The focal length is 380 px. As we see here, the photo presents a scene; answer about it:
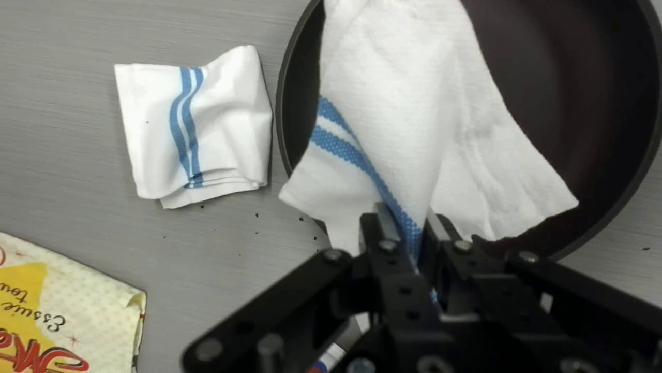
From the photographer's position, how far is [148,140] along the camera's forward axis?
395 mm

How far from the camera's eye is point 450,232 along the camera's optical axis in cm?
14.2

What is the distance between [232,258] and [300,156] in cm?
17.1

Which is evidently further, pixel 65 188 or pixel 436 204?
pixel 65 188

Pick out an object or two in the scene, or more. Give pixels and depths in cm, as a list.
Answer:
- cloth (393, 77): 13.8 cm
- pan (548, 77): 35.3 cm

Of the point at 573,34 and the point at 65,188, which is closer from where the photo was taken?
the point at 573,34

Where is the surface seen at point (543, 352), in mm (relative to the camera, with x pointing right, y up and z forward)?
(42, -33, 76)

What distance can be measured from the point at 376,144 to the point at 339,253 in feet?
0.15

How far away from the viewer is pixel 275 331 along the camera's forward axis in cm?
8.8

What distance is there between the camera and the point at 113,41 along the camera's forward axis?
0.42 meters

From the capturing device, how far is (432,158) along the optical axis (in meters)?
0.14

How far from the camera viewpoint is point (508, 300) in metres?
0.10

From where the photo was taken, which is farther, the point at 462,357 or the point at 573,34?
the point at 573,34

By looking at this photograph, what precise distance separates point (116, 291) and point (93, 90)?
25.7 cm

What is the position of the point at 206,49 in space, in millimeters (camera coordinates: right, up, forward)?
(-133, 147, 406)

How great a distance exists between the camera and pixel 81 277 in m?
0.50

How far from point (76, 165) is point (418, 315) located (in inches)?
20.23

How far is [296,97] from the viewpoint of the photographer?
378mm
